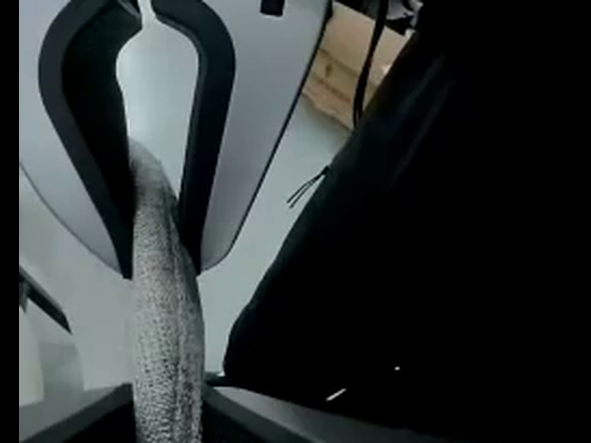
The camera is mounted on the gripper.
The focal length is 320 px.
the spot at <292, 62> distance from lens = 83mm
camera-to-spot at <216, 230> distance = 100mm
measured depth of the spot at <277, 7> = 78mm
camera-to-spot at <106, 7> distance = 64mm
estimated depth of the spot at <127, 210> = 89mm
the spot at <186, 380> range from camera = 88mm
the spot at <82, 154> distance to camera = 74mm
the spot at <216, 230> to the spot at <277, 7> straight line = 65mm
